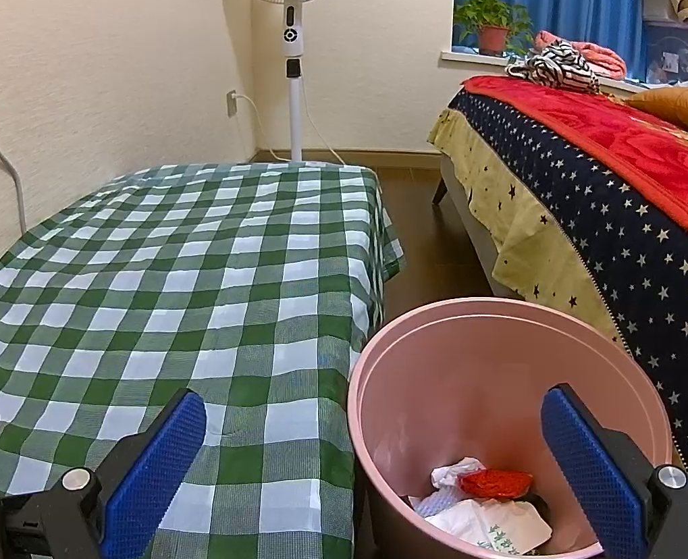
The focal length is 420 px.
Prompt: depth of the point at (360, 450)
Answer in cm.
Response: I'd say 23.2 cm.

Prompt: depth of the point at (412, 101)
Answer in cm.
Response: I'd say 152.2 cm.

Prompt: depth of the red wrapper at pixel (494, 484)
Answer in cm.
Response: I'd say 38.6 cm.

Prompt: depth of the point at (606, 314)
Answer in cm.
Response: I'd say 33.2 cm.

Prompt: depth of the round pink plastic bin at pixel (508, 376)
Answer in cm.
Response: I'd say 37.7 cm.

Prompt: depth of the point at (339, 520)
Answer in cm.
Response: I'd say 19.1 cm.

